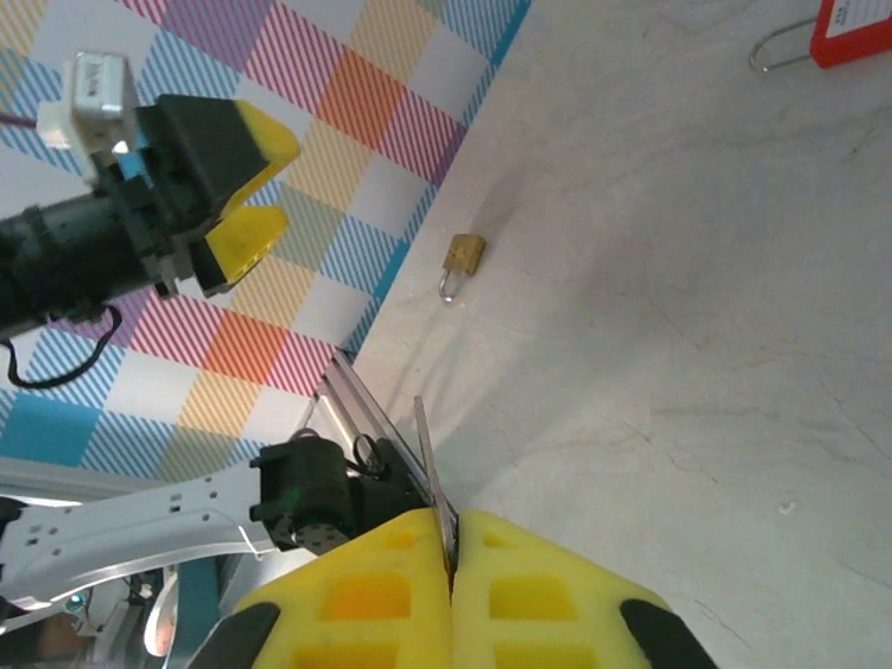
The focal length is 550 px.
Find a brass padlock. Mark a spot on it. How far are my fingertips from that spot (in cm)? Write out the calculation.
Where the fingertips would meet: at (448, 543), depth ≈ 9.3 cm
Brass padlock: at (466, 250), depth ≈ 56.6 cm
Ahead = object depth - fingertip depth = 56.6 - 9.3 = 47.3 cm
Right of the fingertips ≈ 2.6 cm
Down from the fingertips ≈ -12.4 cm
Total distance = sqrt(ahead^2 + right^2 + down^2) = sqrt(47.3^2 + 2.6^2 + (-12.4)^2) = 49.0 cm
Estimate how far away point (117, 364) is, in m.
0.658
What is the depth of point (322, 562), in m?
0.074
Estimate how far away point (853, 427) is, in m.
0.267
